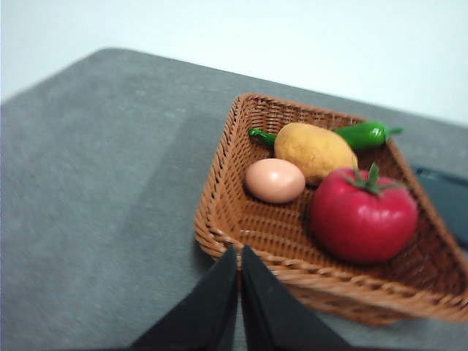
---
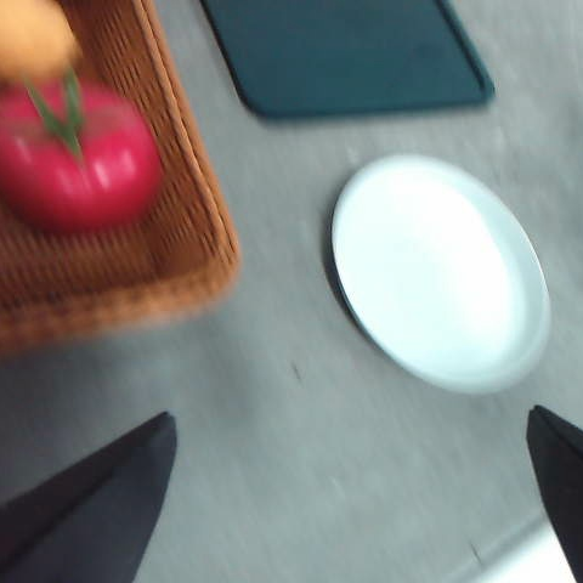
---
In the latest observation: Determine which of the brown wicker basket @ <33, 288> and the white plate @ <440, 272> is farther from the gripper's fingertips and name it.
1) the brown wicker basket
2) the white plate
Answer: 2
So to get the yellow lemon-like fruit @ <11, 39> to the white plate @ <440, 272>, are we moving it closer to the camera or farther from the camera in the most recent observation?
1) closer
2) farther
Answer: 2
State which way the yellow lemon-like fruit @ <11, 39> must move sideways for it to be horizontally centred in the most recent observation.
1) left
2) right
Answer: 2
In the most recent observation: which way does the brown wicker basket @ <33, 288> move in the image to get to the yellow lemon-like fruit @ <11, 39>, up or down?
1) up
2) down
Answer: 1
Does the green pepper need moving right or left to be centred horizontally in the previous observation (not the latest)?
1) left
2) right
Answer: 1
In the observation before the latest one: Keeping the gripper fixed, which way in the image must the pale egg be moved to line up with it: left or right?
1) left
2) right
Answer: 1
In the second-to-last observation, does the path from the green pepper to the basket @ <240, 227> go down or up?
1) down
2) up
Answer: 1
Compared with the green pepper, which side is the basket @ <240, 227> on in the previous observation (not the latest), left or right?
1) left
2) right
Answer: 1
